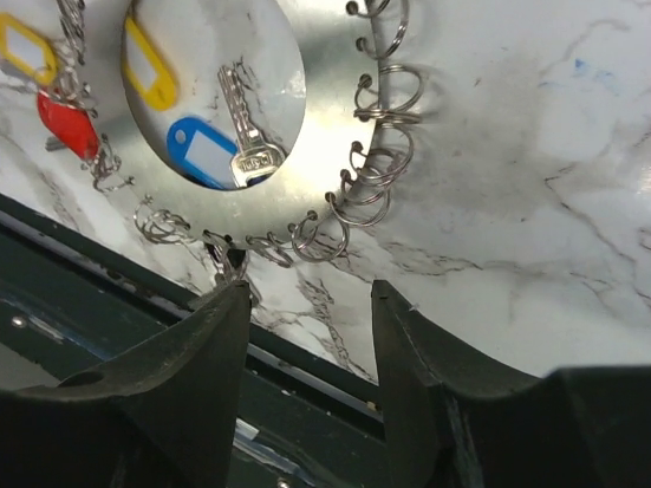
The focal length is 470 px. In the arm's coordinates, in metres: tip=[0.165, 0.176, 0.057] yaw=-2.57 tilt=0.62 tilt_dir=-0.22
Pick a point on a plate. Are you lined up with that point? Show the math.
Plate: pixel (319, 121)
Going straight down, the gripper lands at: (365, 233)
Gap right in the picture ≈ -0.016 m
Gap up in the picture ≈ 0.045 m
Picture right, in the arm's axes = (cos(yaw), sin(yaw)) = (cos(-2.57), sin(-2.57)) = (-0.841, -0.541)
Picture up, in the arm's axes = (-sin(yaw), cos(yaw)) = (0.541, -0.841)
Move = gap right × picture right + gap up × picture up = -0.016 × (-0.841, -0.541) + 0.045 × (0.541, -0.841) = (0.038, -0.029) m
Target = tip + move = (0.165, 0.176) + (0.038, -0.029) = (0.203, 0.147) m
Length of the move = √(0.038² + (-0.029)²) = 0.048 m
Lined up (within 0.02 m)? 0.048 ≥ 0.02, so no
